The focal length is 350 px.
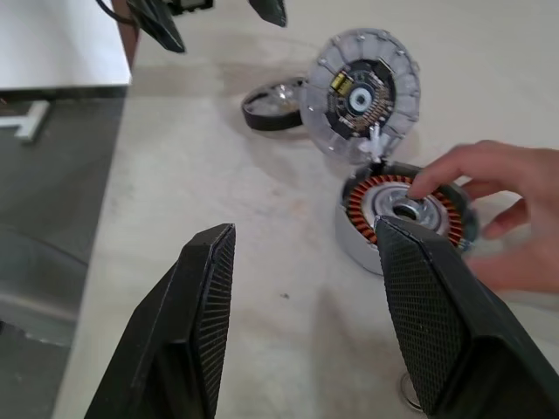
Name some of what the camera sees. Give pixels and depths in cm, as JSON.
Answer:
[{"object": "lid", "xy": [363, 92], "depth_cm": 24.9}]

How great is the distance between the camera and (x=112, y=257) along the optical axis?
9.00 inches

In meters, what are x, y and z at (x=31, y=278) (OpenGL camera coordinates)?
(-0.273, -0.075, -0.380)

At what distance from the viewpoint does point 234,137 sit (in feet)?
1.046

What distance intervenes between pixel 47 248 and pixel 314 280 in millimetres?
357

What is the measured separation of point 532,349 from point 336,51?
22.5 centimetres

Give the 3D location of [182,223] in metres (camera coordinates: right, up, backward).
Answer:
(-0.068, -0.009, -0.249)

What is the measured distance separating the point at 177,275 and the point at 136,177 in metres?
0.233

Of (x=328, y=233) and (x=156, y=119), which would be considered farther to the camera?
(x=156, y=119)

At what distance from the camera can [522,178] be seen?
0.188 metres

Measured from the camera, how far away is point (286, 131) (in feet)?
1.072

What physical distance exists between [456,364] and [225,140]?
28.1 centimetres

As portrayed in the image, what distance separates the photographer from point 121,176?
0.281 meters

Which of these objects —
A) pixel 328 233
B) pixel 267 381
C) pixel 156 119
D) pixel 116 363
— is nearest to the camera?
pixel 116 363

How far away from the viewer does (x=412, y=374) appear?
0.259 feet

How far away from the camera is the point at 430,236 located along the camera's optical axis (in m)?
0.081

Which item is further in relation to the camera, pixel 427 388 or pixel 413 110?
pixel 413 110

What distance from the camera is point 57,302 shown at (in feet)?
1.298
